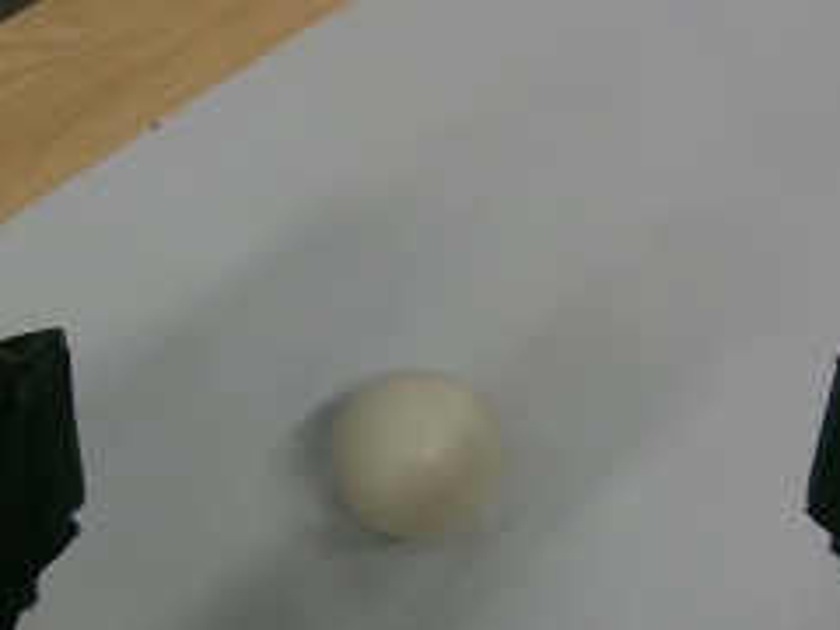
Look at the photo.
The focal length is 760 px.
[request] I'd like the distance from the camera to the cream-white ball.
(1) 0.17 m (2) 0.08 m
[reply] (1) 0.17 m
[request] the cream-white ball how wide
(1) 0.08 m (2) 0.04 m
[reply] (2) 0.04 m
